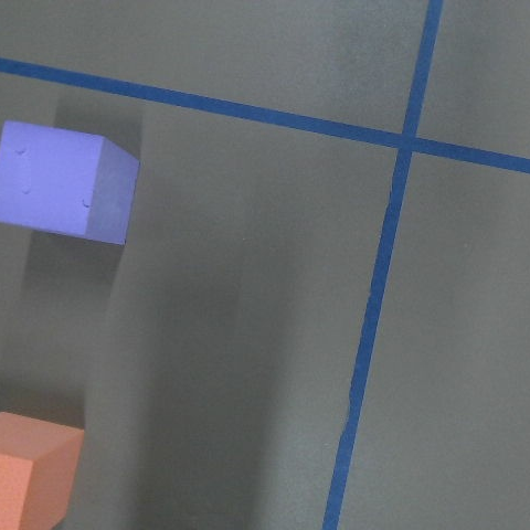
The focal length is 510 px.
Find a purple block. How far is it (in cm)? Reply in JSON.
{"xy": [62, 181], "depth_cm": 29.9}
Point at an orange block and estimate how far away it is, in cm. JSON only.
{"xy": [14, 463], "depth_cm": 28.7}
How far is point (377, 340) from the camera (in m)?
0.351
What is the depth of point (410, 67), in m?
0.359
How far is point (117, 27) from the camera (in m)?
0.365
